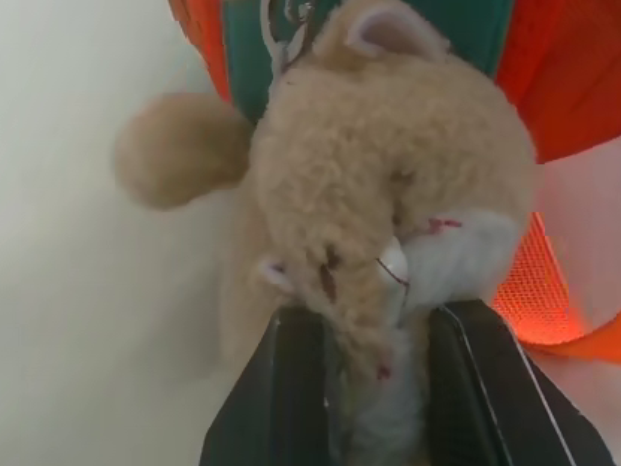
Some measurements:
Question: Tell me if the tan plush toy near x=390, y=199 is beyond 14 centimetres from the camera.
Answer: No.

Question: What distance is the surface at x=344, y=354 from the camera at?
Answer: The camera is 7.9 centimetres from the surface at x=344, y=354.

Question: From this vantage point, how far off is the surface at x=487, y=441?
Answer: 6.2 centimetres.

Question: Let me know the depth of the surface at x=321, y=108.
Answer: Depth: 8.3 centimetres.

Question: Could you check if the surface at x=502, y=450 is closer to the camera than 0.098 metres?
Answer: Yes.

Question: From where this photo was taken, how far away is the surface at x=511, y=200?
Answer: It's 8.6 centimetres away.

